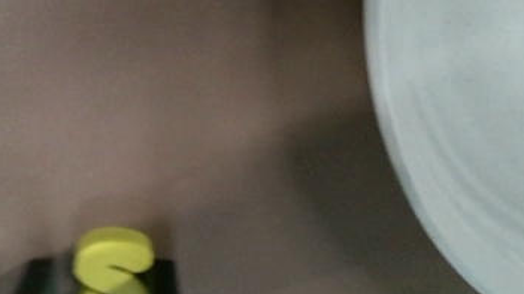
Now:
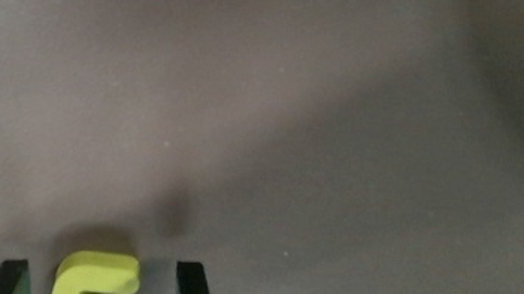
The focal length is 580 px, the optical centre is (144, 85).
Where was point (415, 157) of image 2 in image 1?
[233, 264]
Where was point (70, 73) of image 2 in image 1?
out of view
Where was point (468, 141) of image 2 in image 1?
[285, 249]
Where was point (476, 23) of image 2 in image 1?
[290, 134]
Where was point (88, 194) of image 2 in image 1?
out of view
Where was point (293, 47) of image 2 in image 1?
[103, 151]
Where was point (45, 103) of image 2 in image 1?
out of view
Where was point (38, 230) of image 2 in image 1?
out of view
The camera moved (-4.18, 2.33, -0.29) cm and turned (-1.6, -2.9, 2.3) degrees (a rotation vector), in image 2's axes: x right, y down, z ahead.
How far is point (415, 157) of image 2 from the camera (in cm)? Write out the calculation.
Same point in image 1: (233, 264)
Lens distortion: small
With the camera's turn undone = (233, 264) rotated by (1.6, 2.9, -2.3) degrees = (269, 244)
Shift in x = 269 - 415 = -146 px
Pixels from centre = 269 - 144 = 125 px
Depth = (focal length × move right - pixels from centre × move ahead) / shift = (580 × (-4.18) - 125 × (-0.29)) / (-146) = (-2424.4 - (-36.25)) / (-146) = -2388.15 / (-146) = 16.4 cm
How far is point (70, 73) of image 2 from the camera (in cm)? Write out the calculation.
Same point in image 1: out of view, so can't triangulate
Depth ≈ 15.5 cm
